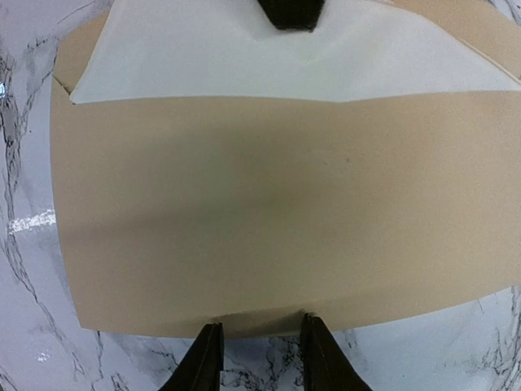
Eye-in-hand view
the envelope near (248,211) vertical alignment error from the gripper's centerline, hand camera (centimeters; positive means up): +4.1
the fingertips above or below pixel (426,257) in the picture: below
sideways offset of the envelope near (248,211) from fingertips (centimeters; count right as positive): -0.3
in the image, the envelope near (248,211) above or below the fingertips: above
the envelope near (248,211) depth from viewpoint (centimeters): 9.5
